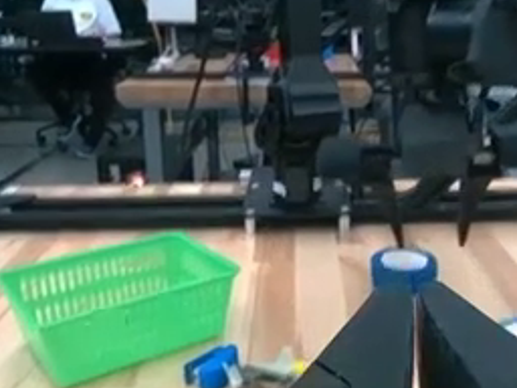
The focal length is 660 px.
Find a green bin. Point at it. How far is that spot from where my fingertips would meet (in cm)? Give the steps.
Where the fingertips would meet: at (416, 308), depth ≈ 11.0 cm
Green bin: at (152, 298), depth ≈ 45.8 cm
Forward = object depth - fingertip depth = 45.8 - 11.0 = 34.8 cm
Right of the fingertips ≈ -15.2 cm
Down from the fingertips ≈ 5.4 cm
Total distance = √(forward² + right² + down²) = √(34.8² + (-15.2)² + 5.4²) = 38.4 cm
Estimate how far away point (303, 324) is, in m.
0.532
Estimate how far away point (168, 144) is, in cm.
220.2
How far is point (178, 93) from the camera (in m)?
1.915
